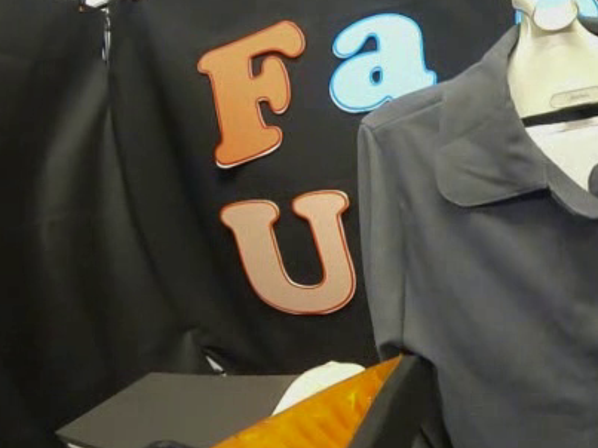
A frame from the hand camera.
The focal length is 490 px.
Estimate how far the grey shirt located at (592, 263) lies from the grey box located at (162, 420) in the physical scene. Reply in plain English. Answer: approx 0.662m
Estimate how far the mannequin torso located at (563, 55) lies from the spot at (296, 91) in the physical scene. Reply in plain English. Answer: approx 0.860m
Estimate how far the spot at (462, 232) lies from the spot at (175, 367) in the physical scene. Reply in plain English. Answer: approx 1.139m
Estimate how far the spot at (328, 224) lies from the spot at (261, 325) in the physical scene. Reply in plain English. Answer: approx 0.389m
Estimate how far the spot at (248, 252) lies from the spot at (402, 269) in the physical scene. Reply in plain English. Answer: approx 0.892m
